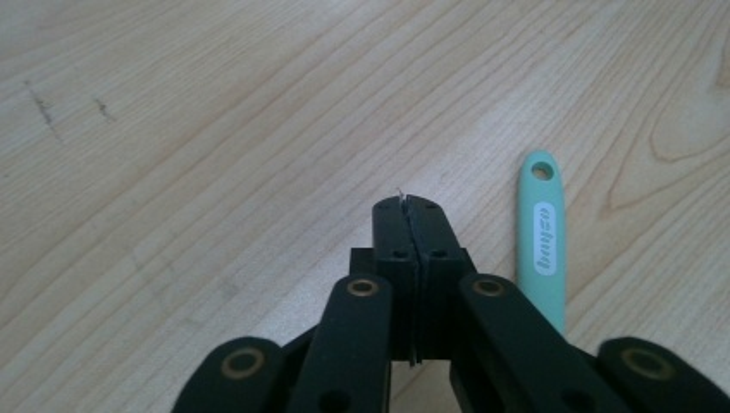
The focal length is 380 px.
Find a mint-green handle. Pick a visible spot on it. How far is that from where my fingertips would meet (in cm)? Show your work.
Where the fingertips would meet: at (396, 231), depth ≈ 11.4 cm
Mint-green handle: at (541, 214), depth ≈ 12.6 cm
Forward = object depth - fingertip depth = 12.6 - 11.4 = 1.2 cm
Right of the fingertips ≈ 5.0 cm
Down from the fingertips ≈ -0.5 cm
Distance = √(forward² + right² + down²) = √(1.2² + 5.0² + (-0.5)²) = 5.2 cm
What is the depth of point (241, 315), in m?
0.128
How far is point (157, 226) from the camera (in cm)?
14.2
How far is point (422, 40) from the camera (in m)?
0.162
